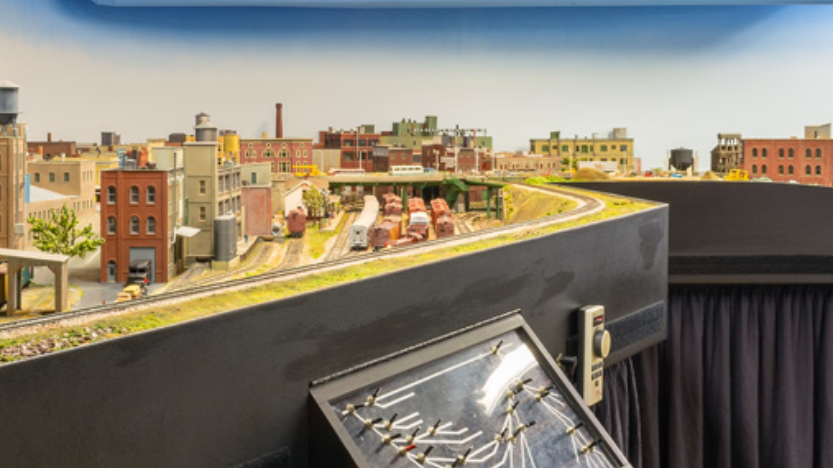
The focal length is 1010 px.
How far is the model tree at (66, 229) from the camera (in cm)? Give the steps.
Edges: (31, 227), (102, 239)
Actual size ≈ 12.7 cm
Apparent size = √((102 − 31)² + (239 − 227)²) = 72 px
Depth = focal length × actual size / apparent size = 1010 × 12.7 / 72 = 178.2 cm
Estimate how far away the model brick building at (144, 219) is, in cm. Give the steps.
Edges: (139, 167), (138, 279)
Actual size ≈ 19.7 cm
Apparent size = √((139 − 138)² + (279 − 167)²) = 112 px
Depth = focal length × actual size / apparent size = 1010 × 19.7 / 112 = 177.7 cm
